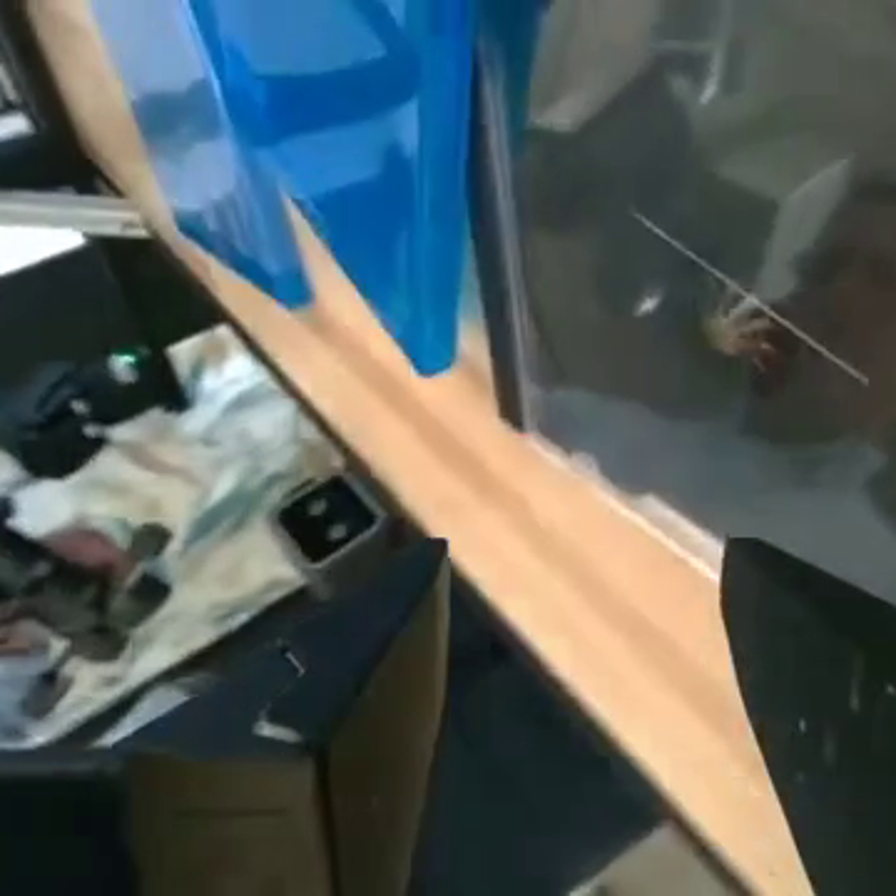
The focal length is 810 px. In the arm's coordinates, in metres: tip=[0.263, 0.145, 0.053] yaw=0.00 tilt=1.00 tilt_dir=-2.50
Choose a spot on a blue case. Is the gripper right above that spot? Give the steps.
Blue case: at (222, 195)
Going straight down, the gripper lands at: (892, 378)
Offset right in the image ≈ -0.288 m
Offset up in the image ≈ -0.107 m (measured parallel to the ground, though from here the point appears above the landing spot)
Image right, in the arm's axes = (cos(yaw), sin(yaw)) = (cos(0.00), sin(0.00)) = (1.000, 0.000)
Image up, in the arm's axes = (-sin(yaw), cos(yaw)) = (0.000, 1.000)
Move = offset right × image right + offset up × image up = -0.288 × (1.000, 0.000) + (-0.107) × (0.000, 1.000) = (-0.288, -0.107) m
Goal = tip + move = (0.263, 0.145) + (-0.288, -0.107) = (-0.025, 0.038) m
Distance to move = √((-0.288)² + (-0.107)²) = 0.307 m
Lined up (within 0.02 m)? 0.307 ≥ 0.02, so no
